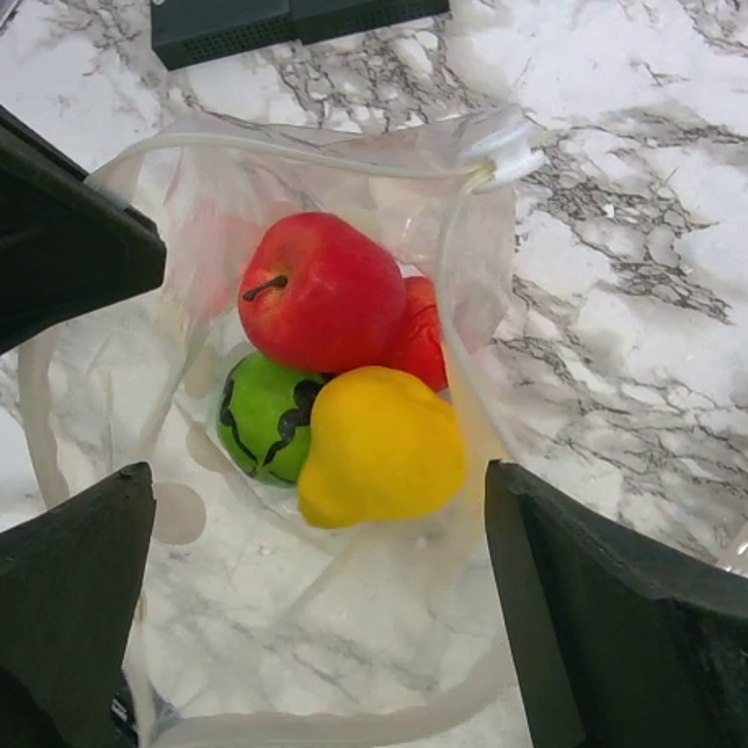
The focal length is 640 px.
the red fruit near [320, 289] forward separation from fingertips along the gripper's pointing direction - 129 millimetres
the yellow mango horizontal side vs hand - right
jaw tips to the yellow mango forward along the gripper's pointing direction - 73 millimetres
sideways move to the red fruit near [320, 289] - left by 4 millimetres
